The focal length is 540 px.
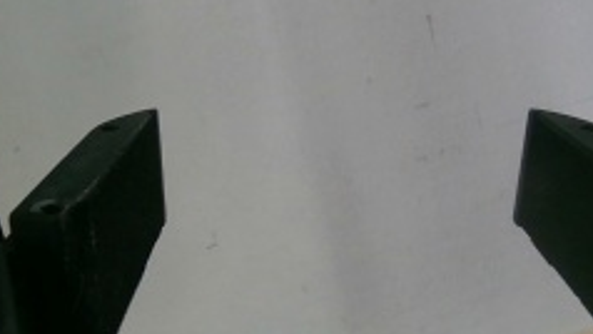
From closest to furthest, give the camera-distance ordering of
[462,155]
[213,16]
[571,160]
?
[571,160] → [213,16] → [462,155]

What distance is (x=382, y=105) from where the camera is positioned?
0.908 ft

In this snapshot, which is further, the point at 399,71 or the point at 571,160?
the point at 399,71

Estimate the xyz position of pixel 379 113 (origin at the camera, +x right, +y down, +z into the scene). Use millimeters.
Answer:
(43, -28, 277)

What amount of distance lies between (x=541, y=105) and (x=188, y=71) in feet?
0.604

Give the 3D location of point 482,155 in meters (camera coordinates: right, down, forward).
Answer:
(0.097, -0.006, 0.285)

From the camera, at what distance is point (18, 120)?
0.266m

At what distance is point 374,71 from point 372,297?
0.391ft

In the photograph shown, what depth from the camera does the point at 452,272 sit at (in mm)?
295

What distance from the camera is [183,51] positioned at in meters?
0.265

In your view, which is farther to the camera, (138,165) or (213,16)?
(213,16)

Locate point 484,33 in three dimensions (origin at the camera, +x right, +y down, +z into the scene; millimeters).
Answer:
(97, -69, 274)

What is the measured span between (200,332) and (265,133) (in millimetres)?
110

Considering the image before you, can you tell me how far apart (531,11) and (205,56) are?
169 millimetres

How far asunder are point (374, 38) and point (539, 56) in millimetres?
87

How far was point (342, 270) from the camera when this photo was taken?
0.290m

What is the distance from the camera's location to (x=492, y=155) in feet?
0.936

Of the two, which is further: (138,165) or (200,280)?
(200,280)

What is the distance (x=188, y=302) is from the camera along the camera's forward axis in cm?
28.7

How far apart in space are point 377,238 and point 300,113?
77 millimetres

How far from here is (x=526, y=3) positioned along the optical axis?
273 mm

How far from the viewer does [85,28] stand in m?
0.260

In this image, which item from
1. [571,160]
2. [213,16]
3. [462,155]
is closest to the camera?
[571,160]
